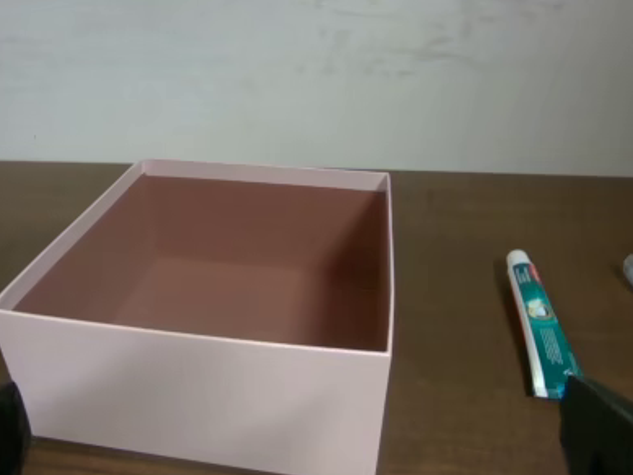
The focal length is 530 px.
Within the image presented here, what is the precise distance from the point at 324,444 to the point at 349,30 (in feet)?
1.424

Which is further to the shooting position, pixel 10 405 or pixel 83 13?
pixel 83 13

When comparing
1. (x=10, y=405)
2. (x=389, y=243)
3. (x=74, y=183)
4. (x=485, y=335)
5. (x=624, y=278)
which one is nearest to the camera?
(x=10, y=405)

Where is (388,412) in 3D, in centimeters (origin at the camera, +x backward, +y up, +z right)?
(-31.8, -10.3, 4.1)

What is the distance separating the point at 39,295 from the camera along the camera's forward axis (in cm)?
28.0

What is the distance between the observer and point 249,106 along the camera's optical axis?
1.964 feet

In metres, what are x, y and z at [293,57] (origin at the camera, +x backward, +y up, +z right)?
(-0.567, 0.196, -0.025)

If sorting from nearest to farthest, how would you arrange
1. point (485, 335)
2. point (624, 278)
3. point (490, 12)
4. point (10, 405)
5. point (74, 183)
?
point (10, 405) < point (485, 335) < point (624, 278) < point (490, 12) < point (74, 183)

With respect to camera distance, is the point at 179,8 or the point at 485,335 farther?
the point at 179,8

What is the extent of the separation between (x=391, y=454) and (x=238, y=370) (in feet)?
0.367

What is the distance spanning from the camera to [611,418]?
0.277 ft

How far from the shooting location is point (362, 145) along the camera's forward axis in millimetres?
620

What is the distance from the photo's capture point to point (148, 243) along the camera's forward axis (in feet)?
1.385

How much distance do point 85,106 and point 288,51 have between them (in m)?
0.252

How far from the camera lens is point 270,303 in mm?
403

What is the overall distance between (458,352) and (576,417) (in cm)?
28.1

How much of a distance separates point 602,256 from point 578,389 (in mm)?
437

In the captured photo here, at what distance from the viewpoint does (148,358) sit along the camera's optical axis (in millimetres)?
240

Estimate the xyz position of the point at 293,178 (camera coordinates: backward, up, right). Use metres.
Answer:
(-0.392, 0.044, -0.018)

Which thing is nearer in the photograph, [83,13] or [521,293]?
[521,293]

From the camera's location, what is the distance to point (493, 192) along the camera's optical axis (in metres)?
0.587

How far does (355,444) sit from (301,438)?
25 millimetres

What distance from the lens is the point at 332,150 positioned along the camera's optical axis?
62.5 centimetres
